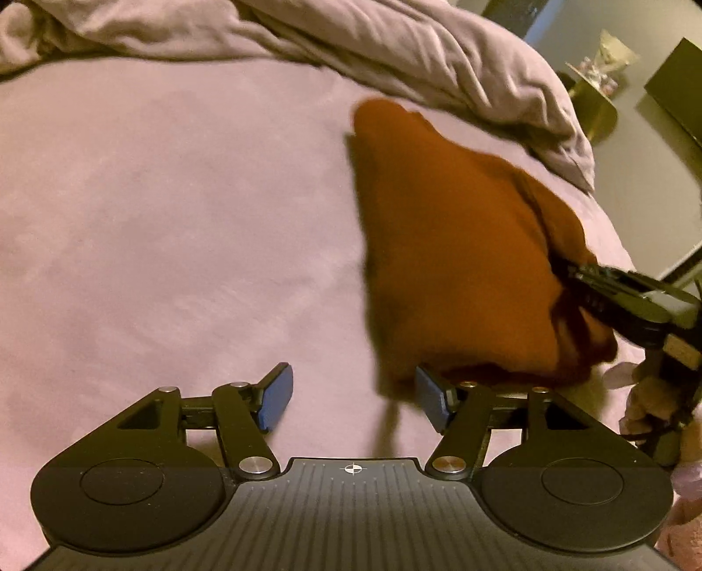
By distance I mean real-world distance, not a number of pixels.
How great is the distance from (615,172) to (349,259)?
213.4 cm

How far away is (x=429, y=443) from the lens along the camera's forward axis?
0.556 ft

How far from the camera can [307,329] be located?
0.621 ft

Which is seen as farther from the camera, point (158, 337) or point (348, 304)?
point (348, 304)

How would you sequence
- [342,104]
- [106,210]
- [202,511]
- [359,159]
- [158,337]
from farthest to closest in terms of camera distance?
[342,104] → [359,159] → [106,210] → [158,337] → [202,511]

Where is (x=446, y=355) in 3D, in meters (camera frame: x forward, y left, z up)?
(0.154, -0.047, -0.033)

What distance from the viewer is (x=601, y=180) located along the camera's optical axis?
5.065 feet

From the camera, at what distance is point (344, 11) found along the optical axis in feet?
1.092

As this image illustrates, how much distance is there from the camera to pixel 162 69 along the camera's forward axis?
31.1 centimetres

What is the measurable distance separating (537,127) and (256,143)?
466 mm

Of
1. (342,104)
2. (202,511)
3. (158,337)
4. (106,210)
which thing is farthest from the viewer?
(342,104)

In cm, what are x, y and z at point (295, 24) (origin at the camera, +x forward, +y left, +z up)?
(34.9, 7.9, 37.6)

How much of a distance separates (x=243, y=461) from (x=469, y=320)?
0.430ft

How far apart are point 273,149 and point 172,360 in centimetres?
20.3

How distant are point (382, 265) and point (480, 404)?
0.124 meters

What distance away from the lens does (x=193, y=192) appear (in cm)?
22.1

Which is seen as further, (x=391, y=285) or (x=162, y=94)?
(x=162, y=94)

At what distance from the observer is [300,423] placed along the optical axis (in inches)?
6.14

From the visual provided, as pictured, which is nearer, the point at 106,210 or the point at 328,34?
the point at 106,210

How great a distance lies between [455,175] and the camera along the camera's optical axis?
215 millimetres

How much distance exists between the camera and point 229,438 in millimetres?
70

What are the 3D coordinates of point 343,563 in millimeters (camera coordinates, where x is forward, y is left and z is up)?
(37, 1, -42)

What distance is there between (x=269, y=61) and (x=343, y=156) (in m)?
0.238
